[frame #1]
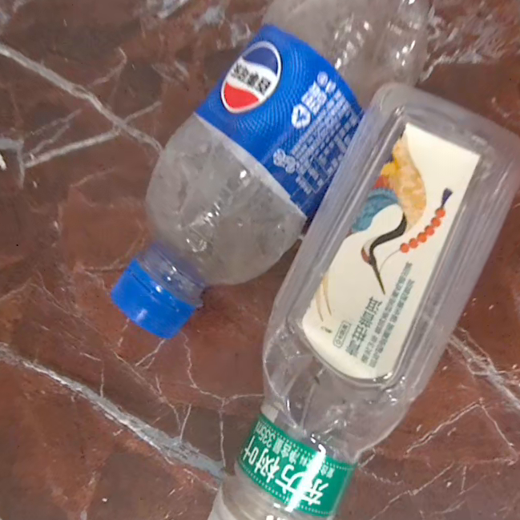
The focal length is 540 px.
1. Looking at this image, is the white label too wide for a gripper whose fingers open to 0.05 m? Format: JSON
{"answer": false}
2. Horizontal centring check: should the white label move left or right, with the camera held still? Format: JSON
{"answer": "left"}
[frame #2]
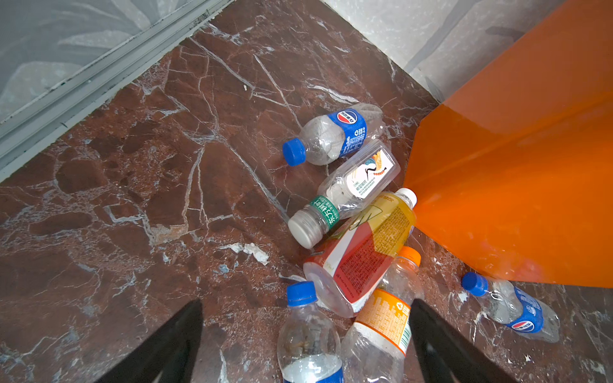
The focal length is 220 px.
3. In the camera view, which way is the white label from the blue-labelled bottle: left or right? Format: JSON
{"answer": "left"}
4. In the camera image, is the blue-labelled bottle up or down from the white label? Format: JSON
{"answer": "down"}
